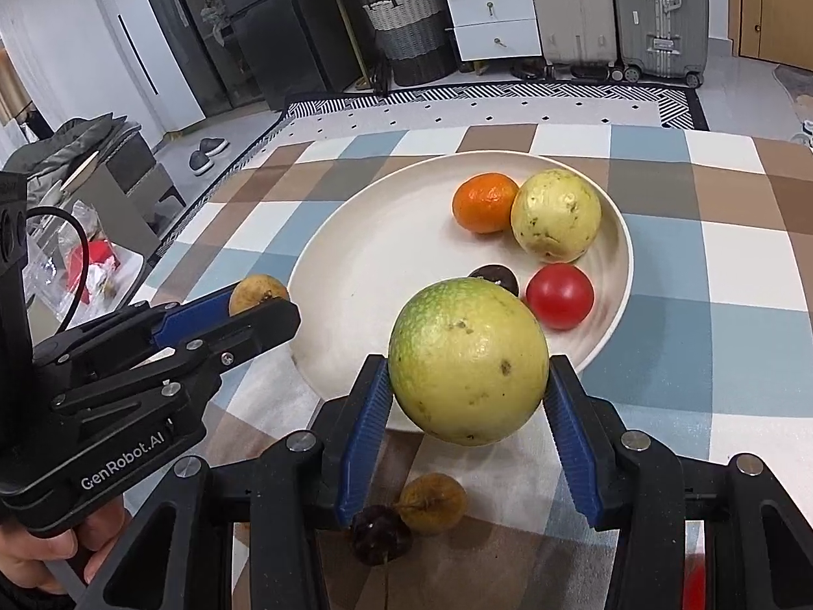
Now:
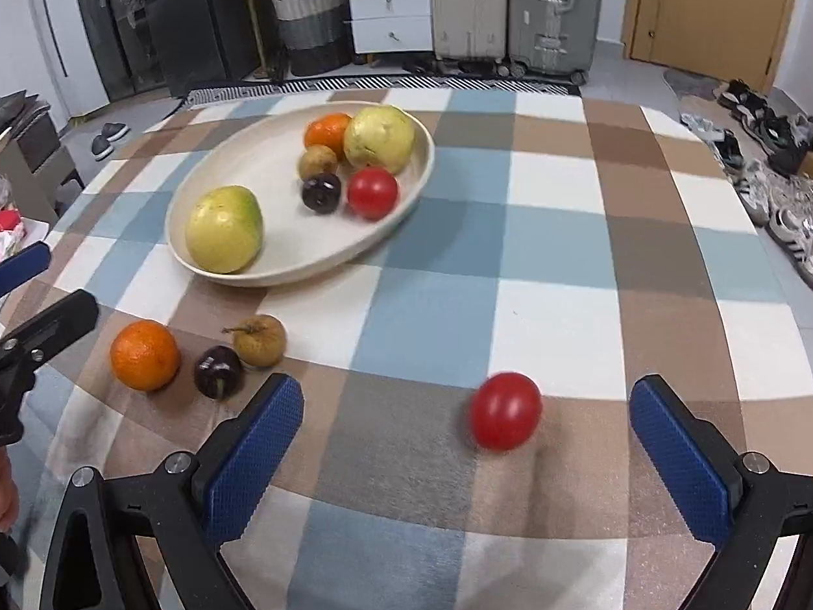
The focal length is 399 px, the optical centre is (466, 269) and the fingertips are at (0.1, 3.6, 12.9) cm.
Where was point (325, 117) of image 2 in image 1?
[477, 178]
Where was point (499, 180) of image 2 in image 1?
[694, 262]
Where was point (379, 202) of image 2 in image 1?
[572, 310]
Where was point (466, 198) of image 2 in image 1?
[662, 292]
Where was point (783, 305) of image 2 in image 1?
out of view
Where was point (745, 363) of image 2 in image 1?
out of view
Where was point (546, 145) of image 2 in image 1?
[733, 208]
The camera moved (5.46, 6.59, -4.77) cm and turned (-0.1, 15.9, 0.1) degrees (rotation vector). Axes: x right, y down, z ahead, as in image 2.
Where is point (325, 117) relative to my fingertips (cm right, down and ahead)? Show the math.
Same point in image 1: (477, 178)
Lens distortion: too large to triangulate
Depth by eye ≈ 29.8 cm
Right of the camera ≈ -11.7 cm
Down from the camera ≈ -12.5 cm
Offset = (right, down, depth) - fingertips = (-11.7, -12.5, 29.8) - (0.1, 3.6, 12.9) = (-11.8, -16.1, 16.9) cm
Between the fingers? no
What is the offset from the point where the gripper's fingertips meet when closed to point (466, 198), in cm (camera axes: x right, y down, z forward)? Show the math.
Same point in image 1: (662, 292)
Lens distortion: noticeable, but triangulation still works here
With the camera's turn undone = (662, 292) rotated by (0.1, -15.9, -0.1) degrees = (538, 289)
Shift in y = 289 - 198 = 91 px
Pixels from centre = 289 - 269 = 20 px
Depth = (focal length * move down - pixels from centre * move ahead) / shift = (399 * 6.59 - 20 * (-4.77)) / 91 = (2629.41 - (-95.4)) / 91 = 2724.81 / 91 = 29.9 cm
Right of the camera = (x - centre x) * depth / focal length = (466 - 466) * 29.9 / 399 = 0.0 cm
Down from the camera = (y - centre y) * depth / focal length = (198 - 269) * 29.9 / 399 = -5.3 cm
Offset = (right, down, depth) - fingertips = (0.0, -5.3, 29.9) - (0.1, 3.6, 12.9) = (-0.1, -8.9, 17.0) cm
Between the fingers? no
